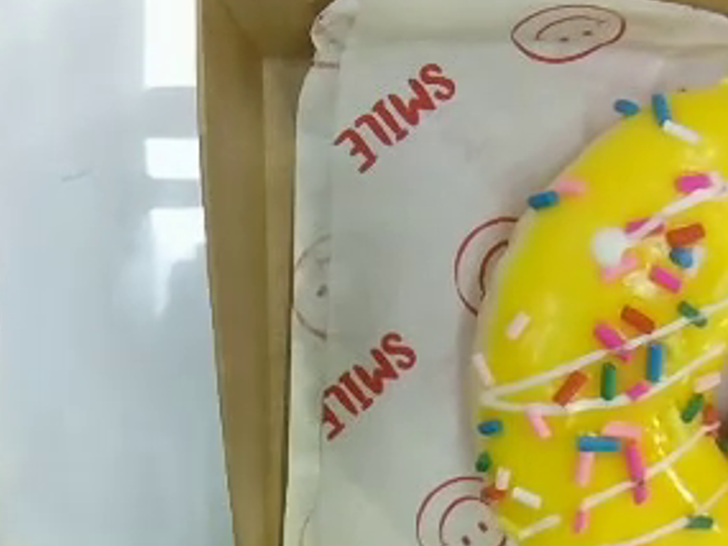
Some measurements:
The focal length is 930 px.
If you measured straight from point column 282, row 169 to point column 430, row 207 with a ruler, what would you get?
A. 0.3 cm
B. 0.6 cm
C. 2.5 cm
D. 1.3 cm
C

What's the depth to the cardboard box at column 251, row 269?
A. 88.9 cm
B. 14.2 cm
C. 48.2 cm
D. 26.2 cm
B

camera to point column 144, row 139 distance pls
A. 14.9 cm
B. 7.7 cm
A

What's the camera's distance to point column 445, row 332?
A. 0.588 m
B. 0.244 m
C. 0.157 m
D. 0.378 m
C

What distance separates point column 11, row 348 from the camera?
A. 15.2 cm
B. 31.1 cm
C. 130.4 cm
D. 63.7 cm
A

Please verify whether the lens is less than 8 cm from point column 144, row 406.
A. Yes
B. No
B

